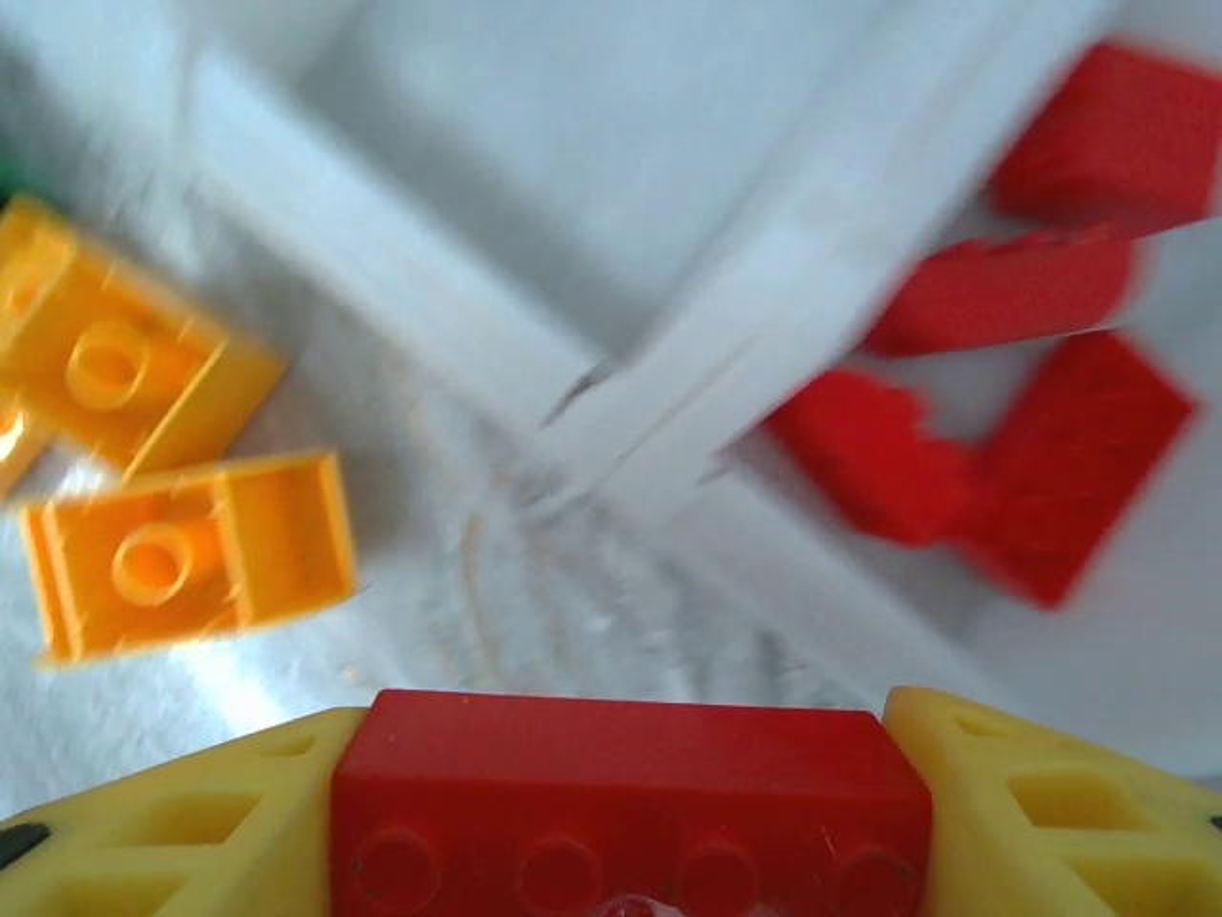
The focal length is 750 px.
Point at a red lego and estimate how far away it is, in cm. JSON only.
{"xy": [482, 803], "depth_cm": 6.6}
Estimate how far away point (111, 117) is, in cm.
17.3
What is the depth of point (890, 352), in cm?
18.1
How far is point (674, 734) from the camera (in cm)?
7.5
